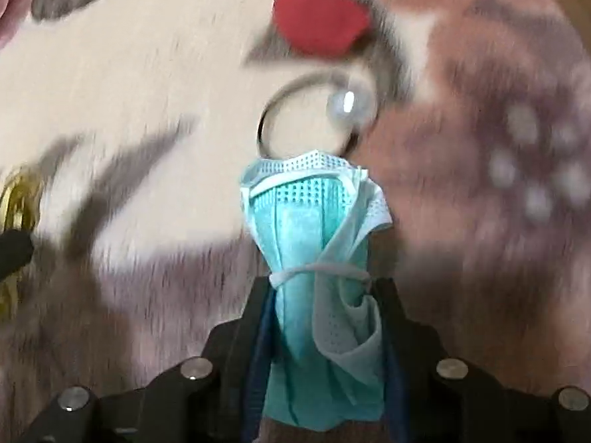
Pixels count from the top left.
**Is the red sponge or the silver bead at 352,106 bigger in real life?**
the red sponge

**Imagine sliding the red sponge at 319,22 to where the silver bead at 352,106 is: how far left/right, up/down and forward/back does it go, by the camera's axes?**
right by 0.6 inches, then down by 1.8 inches, then back by 0.5 inches

